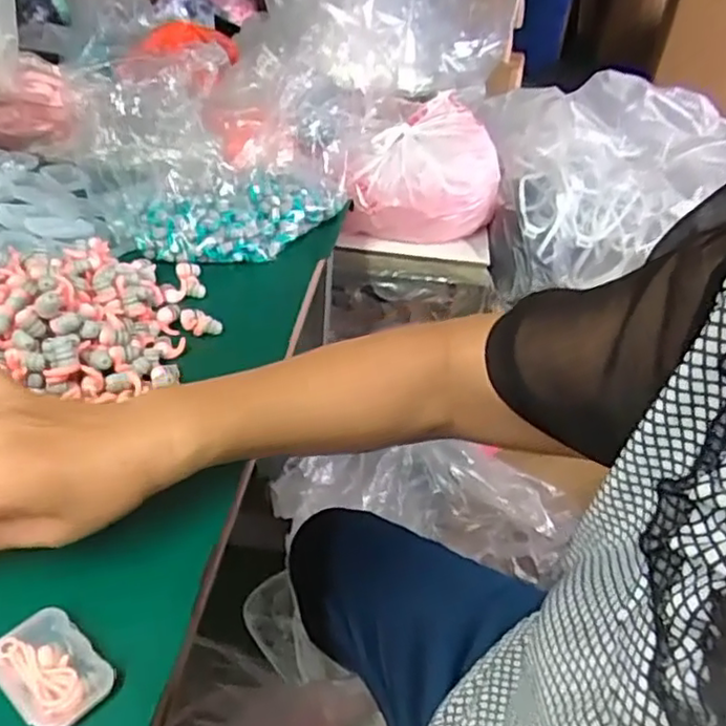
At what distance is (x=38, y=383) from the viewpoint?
0.44 m

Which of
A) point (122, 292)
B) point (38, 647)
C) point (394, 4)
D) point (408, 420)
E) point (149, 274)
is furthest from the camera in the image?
point (394, 4)

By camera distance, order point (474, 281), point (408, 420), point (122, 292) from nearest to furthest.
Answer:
1. point (408, 420)
2. point (122, 292)
3. point (474, 281)

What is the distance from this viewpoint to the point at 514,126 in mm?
968

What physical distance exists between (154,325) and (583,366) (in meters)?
0.34

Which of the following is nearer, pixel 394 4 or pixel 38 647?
pixel 38 647

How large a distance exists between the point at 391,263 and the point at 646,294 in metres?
0.55

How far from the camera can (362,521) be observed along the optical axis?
2.322 ft

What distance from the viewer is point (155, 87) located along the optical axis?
0.66m

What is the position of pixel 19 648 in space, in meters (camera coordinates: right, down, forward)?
(-0.158, 0.132, 0.315)

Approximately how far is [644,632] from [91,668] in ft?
0.79

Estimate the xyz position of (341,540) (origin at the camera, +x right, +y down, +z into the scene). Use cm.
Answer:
(-2.1, 17.6, 67.8)

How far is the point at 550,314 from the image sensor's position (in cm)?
37.1

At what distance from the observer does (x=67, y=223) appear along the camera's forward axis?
0.64 metres

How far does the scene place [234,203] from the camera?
2.161 ft

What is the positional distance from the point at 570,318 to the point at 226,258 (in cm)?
36.2

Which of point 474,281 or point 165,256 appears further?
point 474,281

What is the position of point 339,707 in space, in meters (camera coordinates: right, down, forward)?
(-0.021, 0.300, 0.595)

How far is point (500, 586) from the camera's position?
557 mm

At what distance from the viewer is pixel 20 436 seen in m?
0.32

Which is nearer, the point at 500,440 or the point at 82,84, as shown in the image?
the point at 500,440

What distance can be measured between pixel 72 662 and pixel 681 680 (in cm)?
25.6

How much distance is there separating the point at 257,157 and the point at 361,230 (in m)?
0.16
